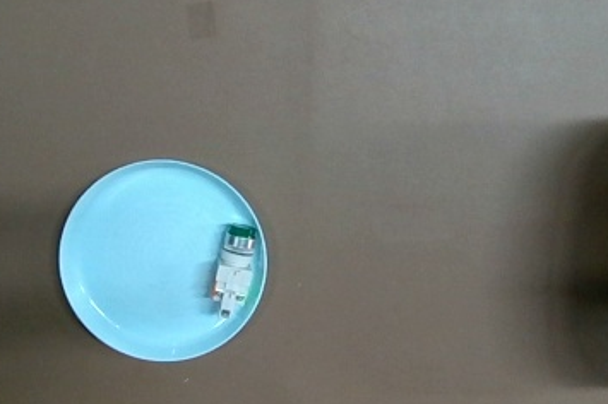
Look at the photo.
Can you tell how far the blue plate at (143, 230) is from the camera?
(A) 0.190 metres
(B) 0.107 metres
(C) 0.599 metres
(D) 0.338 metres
(C) 0.599 metres
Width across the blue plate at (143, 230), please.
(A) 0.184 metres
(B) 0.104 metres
(A) 0.184 metres
